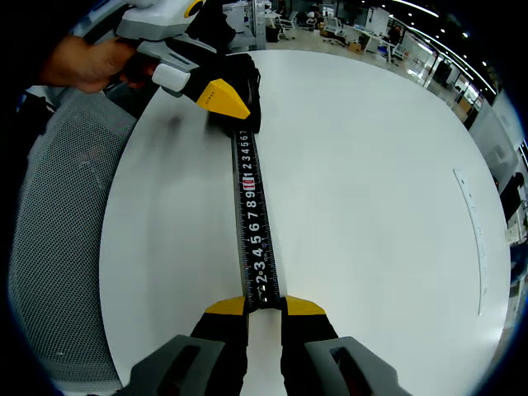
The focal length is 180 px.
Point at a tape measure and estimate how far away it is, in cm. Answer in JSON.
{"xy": [259, 271], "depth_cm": 11.1}
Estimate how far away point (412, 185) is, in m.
0.15
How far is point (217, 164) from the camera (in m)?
0.17
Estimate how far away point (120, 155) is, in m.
0.21
